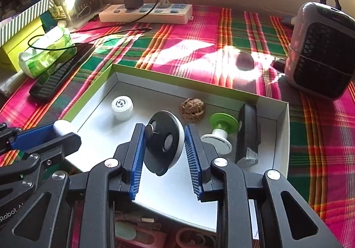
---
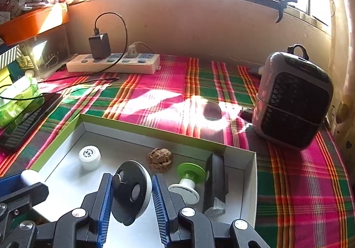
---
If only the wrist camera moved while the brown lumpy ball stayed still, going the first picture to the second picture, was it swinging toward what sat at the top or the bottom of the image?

the top

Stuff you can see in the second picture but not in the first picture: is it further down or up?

up

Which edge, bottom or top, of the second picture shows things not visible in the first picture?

top

